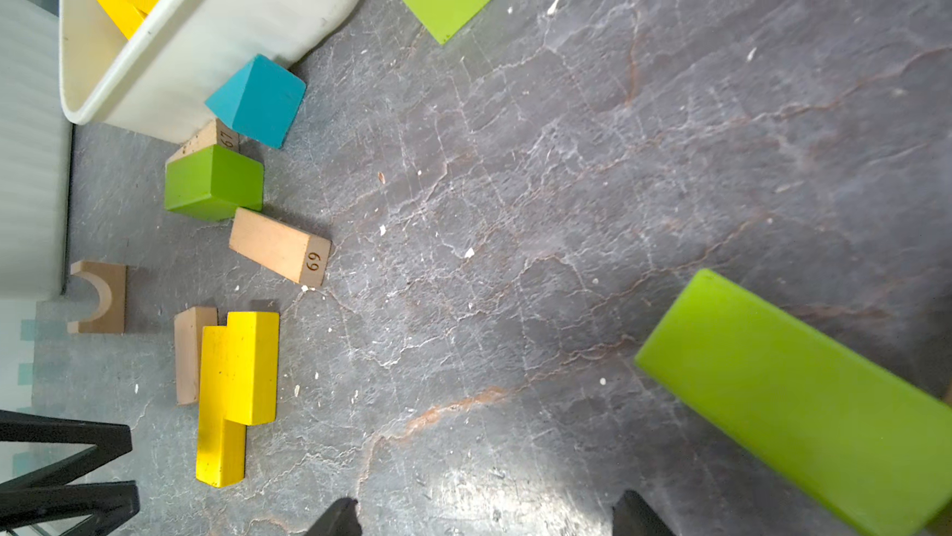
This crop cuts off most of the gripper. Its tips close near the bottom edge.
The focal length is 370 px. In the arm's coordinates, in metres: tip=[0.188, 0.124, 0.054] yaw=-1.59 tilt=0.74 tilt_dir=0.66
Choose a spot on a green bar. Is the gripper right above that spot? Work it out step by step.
Green bar: at (881, 451)
Spot straight below the gripper: (547, 473)
Gap right in the picture ≈ 0.081 m
Gap up in the picture ≈ 0.025 m
Picture right, in the arm's axes = (cos(yaw), sin(yaw)) = (cos(-1.59), sin(-1.59)) = (-0.019, -1.000)
Picture up, in the arm's axes = (-sin(yaw), cos(yaw)) = (1.000, -0.019)
Move = gap right × picture right + gap up × picture up = 0.081 × (-0.019, -1.000) + 0.025 × (1.000, -0.019) = (0.023, -0.081) m
Target = tip + move = (0.188, 0.124) + (0.023, -0.081) = (0.211, 0.043) m
Length of the move = √(0.023² + (-0.081)²) = 0.084 m
Lined up (within 0.02 m)? 0.084 ≥ 0.02, so no
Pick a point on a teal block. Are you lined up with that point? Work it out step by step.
Teal block: at (257, 100)
Spot straight below the gripper: (547, 473)
Gap right in the picture ≈ -0.157 m
Gap up in the picture ≈ 0.170 m
Picture right, in the arm's axes = (cos(yaw), sin(yaw)) = (cos(-1.59), sin(-1.59)) = (-0.019, -1.000)
Picture up, in the arm's axes = (-sin(yaw), cos(yaw)) = (1.000, -0.019)
Move = gap right × picture right + gap up × picture up = -0.157 × (-0.019, -1.000) + 0.170 × (1.000, -0.019) = (0.173, 0.154) m
Target = tip + move = (0.188, 0.124) + (0.173, 0.154) = (0.361, 0.278) m
Length of the move = √(0.173² + 0.154²) = 0.232 m
Lined up (within 0.02 m)? 0.232 ≥ 0.02, so no
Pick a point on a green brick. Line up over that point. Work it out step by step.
Green brick: at (214, 182)
Spot straight below the gripper: (547, 473)
Gap right in the picture ≈ -0.189 m
Gap up in the picture ≈ 0.130 m
Picture right, in the arm's axes = (cos(yaw), sin(yaw)) = (cos(-1.59), sin(-1.59)) = (-0.019, -1.000)
Picture up, in the arm's axes = (-sin(yaw), cos(yaw)) = (1.000, -0.019)
Move = gap right × picture right + gap up × picture up = -0.189 × (-0.019, -1.000) + 0.130 × (1.000, -0.019) = (0.134, 0.187) m
Target = tip + move = (0.188, 0.124) + (0.134, 0.187) = (0.322, 0.311) m
Length of the move = √(0.134² + 0.187²) = 0.230 m
Lined up to begin with (within 0.02 m)? 0.230 ≥ 0.02, so no
